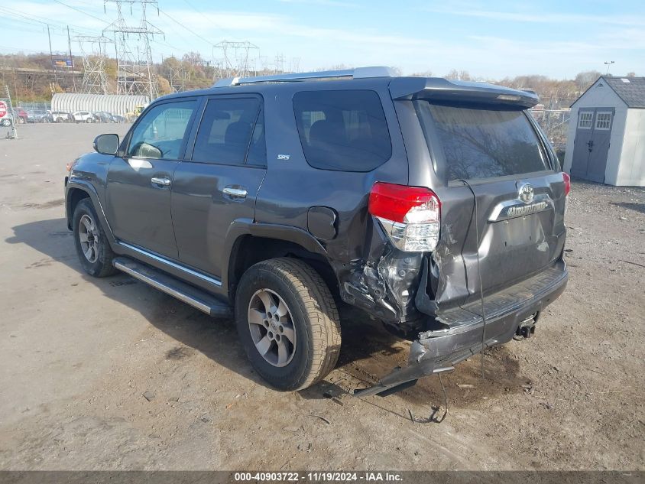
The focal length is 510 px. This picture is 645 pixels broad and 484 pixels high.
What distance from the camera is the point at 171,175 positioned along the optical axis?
13.9ft

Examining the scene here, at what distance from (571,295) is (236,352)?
11.5ft

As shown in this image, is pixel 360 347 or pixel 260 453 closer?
pixel 260 453

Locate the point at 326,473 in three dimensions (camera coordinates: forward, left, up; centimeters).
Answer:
(276, -2, -125)

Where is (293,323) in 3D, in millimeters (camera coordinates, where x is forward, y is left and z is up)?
(3312, 190, -528)

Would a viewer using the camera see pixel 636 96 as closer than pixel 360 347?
No

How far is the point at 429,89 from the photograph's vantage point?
284 centimetres

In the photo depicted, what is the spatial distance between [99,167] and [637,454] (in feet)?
16.8

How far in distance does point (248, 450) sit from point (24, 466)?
3.98 ft

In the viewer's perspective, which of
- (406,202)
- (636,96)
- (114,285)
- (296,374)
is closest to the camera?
(406,202)

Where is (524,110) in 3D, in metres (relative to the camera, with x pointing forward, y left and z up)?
(3.72, -1.47, 0.95)

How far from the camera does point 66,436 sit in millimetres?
3056

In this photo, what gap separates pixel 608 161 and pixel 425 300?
557 inches

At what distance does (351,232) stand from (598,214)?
879 cm

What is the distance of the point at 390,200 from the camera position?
2756mm

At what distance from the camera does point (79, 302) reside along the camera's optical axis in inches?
201

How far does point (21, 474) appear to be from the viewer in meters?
2.73

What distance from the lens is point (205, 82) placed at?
75548 millimetres

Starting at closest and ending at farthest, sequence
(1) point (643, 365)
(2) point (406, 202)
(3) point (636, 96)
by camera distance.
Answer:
(2) point (406, 202), (1) point (643, 365), (3) point (636, 96)

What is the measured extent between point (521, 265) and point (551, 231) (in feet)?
1.50

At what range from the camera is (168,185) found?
13.9 feet

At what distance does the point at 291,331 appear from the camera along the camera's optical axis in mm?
3353
